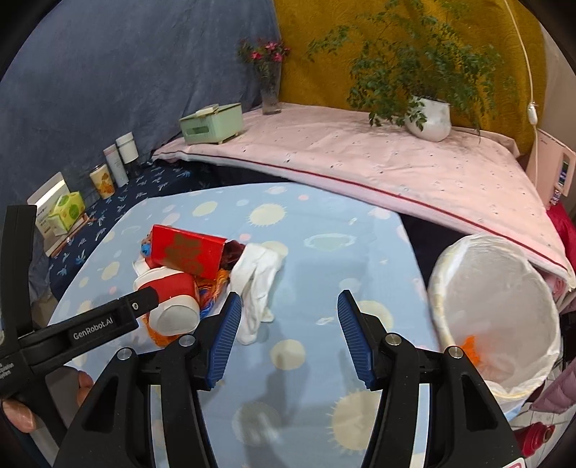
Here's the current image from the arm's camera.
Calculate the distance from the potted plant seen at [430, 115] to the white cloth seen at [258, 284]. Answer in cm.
Best guess: 66.3 cm.
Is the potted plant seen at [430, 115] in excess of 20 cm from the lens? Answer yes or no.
yes
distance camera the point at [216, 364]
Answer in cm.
The point at [216, 364] sits about 7.1 cm away.
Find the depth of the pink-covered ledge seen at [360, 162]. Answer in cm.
Maybe 41.9 cm.
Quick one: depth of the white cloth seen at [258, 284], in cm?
Close to 24.1 cm.
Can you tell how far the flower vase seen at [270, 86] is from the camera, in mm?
Looks like 905 mm.
